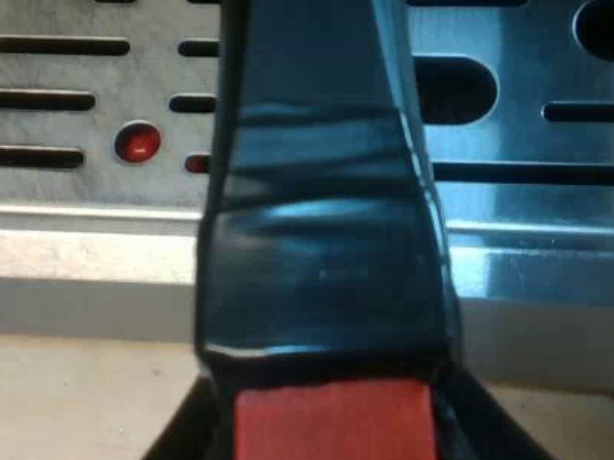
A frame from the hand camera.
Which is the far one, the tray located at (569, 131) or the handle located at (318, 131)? The farther one is the tray.
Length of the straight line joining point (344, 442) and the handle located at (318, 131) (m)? My estimate is 0.031 m.
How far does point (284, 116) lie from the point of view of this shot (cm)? That's 9.7 cm.
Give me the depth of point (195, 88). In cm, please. Its depth is about 22.7 cm.
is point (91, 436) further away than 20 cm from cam yes
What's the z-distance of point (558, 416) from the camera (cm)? Point (558, 416) sits about 24.3 cm away.
